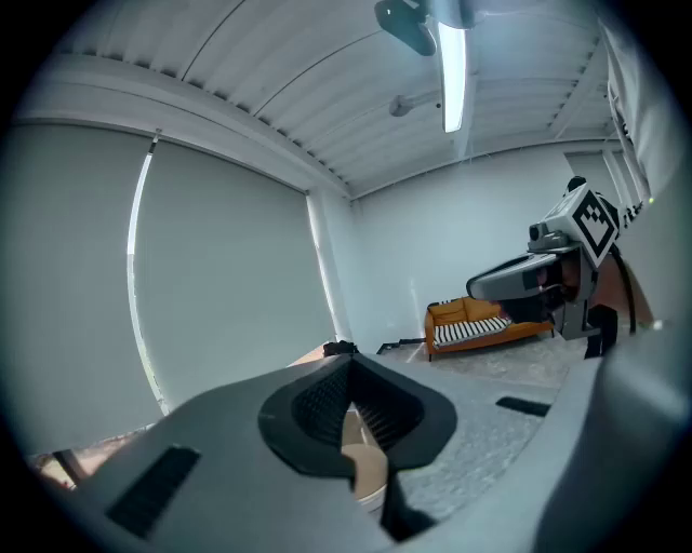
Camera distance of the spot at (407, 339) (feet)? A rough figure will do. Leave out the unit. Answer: 8
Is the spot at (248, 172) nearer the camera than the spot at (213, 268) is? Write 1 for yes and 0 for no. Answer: 0
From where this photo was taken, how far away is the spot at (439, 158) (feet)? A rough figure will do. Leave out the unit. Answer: 7
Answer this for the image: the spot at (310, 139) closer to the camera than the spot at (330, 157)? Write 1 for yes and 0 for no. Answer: 1
